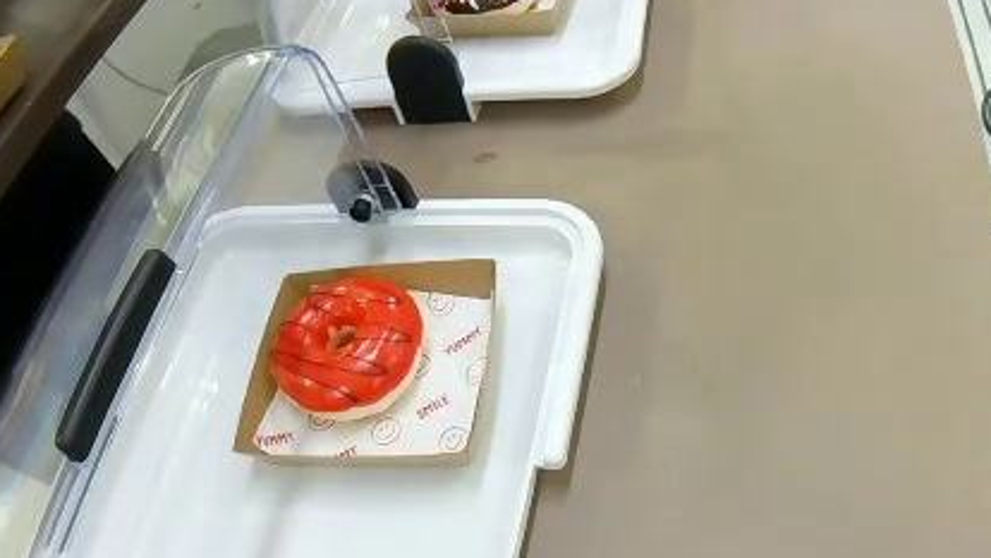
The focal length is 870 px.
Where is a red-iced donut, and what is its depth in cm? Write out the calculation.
Location: (345, 348)
Endpoints: (278, 329), (415, 364)
Size in the image = sqrt((415 - 278)**2 + (364 - 329)**2) = 141 px
Actual size ~ 8.7 cm
Depth = focal length * actual size / size in the image = 870 * 8.7 / 141 = 53.7 cm
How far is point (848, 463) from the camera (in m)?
0.424
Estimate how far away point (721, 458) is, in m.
0.443
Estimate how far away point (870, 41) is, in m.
0.590
